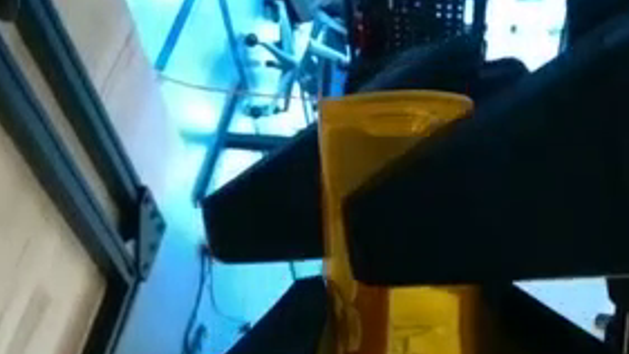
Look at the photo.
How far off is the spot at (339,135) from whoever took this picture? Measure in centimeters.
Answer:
Around 9.8 centimeters.
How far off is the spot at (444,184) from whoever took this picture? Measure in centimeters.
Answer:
Around 9.1 centimeters.
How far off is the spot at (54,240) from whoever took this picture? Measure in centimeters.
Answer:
Around 53.2 centimeters.
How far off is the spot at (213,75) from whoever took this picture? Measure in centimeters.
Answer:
Around 339.9 centimeters.
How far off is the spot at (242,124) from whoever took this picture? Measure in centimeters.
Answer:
Around 381.6 centimeters.
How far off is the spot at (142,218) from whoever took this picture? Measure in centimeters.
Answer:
Around 62.5 centimeters.
